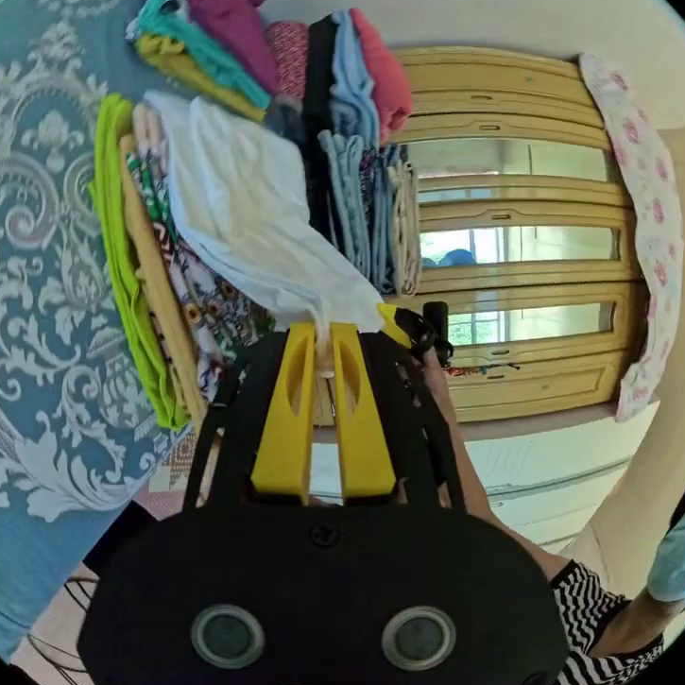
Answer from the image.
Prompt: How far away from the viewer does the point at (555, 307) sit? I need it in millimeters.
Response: 1112

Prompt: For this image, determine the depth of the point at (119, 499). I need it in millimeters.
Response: 160

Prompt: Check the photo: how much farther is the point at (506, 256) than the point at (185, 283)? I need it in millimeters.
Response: 897

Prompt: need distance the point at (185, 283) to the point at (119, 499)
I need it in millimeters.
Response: 207

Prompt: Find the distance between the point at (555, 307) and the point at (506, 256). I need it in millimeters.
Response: 387

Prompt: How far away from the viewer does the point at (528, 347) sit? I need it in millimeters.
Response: 1224

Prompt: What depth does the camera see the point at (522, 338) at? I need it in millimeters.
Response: 1230

